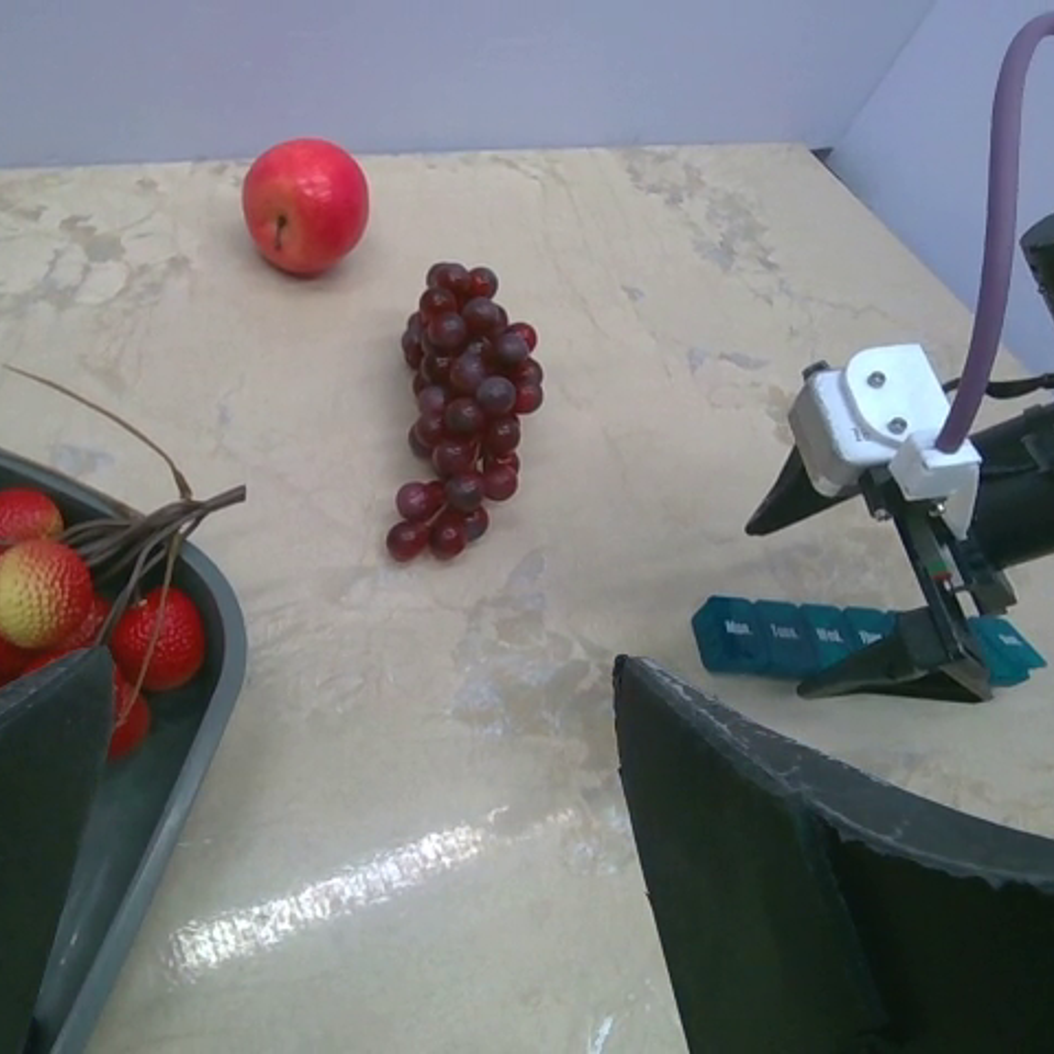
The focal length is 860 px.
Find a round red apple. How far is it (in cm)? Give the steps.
Pixel: (301, 192)
Opposite edges: (305, 139), (305, 275)
Apparent span = 275 − 139 = 136 px
Physical span ≈ 7.9 cm
Distance from the camera = focal length × physical span / apparent span = 860 × 7.9 / 136 = 50.0 cm
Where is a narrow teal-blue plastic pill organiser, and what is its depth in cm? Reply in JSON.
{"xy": [767, 637], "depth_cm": 45.1}
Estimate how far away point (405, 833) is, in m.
0.372
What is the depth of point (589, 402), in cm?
55.6
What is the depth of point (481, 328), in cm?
46.6
